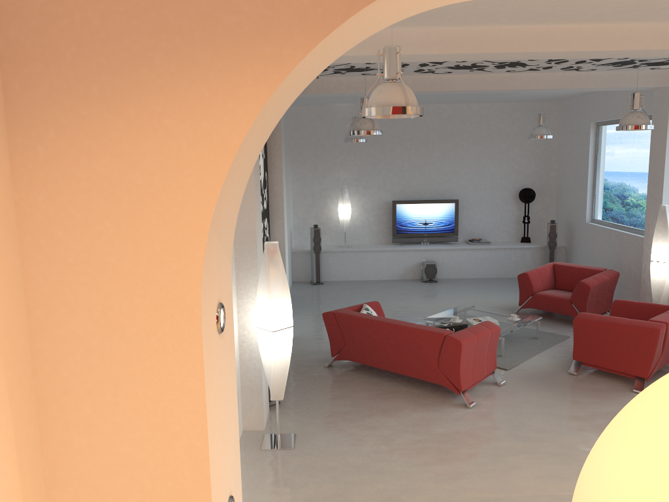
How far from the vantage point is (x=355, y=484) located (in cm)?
442

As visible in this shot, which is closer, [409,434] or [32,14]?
[32,14]

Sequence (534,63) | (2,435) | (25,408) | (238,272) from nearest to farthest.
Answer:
1. (2,435)
2. (25,408)
3. (238,272)
4. (534,63)

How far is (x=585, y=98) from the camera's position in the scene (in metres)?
10.6

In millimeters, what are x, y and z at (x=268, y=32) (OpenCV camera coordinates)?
(-174, -580, 1537)

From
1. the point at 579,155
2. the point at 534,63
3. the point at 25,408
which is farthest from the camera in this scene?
the point at 579,155

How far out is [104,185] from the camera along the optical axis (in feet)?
5.26

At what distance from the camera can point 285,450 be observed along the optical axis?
496cm

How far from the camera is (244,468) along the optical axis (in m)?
4.69

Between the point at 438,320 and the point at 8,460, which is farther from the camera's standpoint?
the point at 438,320

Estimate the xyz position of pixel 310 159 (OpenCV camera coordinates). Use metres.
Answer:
(-0.51, -1.88, 11.96)

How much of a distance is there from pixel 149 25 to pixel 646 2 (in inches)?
153

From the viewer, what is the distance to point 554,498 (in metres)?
4.20

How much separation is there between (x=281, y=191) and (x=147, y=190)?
6.21 m

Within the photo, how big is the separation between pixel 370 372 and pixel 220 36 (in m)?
5.58

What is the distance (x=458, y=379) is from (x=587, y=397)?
1.39 metres

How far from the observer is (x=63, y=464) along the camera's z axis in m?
1.73

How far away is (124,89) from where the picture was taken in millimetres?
1562

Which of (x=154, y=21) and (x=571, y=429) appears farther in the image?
(x=571, y=429)

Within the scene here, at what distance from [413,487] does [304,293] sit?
21.3 feet

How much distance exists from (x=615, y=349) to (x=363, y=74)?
4385mm

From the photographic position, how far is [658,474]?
1.90 meters

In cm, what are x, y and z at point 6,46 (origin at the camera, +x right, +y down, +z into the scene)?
(-87, -55, 154)
